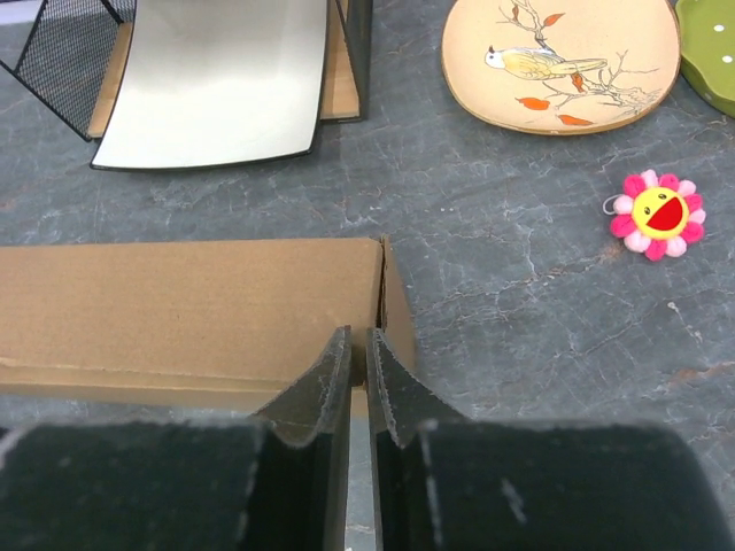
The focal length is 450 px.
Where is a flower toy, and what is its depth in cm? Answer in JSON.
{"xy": [659, 218], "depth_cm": 32.6}
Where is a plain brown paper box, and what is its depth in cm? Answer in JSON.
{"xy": [202, 324], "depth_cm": 16.6}
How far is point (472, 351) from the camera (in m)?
0.334
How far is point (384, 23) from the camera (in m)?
0.462
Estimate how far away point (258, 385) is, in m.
0.152
